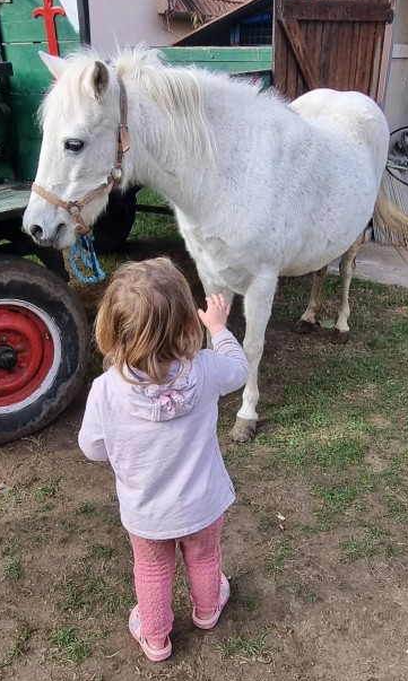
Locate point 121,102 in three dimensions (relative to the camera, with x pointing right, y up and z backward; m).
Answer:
(-0.33, 0.95, -2.33)

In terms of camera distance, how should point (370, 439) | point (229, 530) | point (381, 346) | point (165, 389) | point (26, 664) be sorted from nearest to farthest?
point (165, 389) → point (26, 664) → point (229, 530) → point (370, 439) → point (381, 346)

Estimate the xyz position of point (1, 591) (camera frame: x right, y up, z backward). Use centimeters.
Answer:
(-75, -93, -216)

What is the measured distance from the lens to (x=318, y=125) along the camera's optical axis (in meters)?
3.45

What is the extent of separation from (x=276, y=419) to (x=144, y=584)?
1.53 metres

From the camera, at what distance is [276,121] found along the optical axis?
285 cm

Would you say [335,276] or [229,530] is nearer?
[229,530]

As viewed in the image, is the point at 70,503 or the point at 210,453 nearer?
the point at 210,453

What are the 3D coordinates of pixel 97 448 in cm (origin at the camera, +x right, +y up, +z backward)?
(-30, -31, -166)

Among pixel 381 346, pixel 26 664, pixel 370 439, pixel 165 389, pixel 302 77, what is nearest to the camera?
pixel 165 389

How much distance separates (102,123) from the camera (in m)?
2.28

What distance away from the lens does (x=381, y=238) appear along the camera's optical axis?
19.9 ft

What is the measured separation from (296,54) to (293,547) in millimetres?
3865

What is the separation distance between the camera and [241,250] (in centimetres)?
273

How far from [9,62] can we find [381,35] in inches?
146

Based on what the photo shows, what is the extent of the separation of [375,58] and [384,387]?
352 cm

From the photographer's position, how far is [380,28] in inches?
212

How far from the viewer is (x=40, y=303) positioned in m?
2.83

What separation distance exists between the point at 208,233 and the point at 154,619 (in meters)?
1.65

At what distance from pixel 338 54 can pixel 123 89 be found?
3.50 m

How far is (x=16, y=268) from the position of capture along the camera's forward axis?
9.04 ft

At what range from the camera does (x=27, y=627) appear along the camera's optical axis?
2.01 m

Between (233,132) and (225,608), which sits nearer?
(225,608)
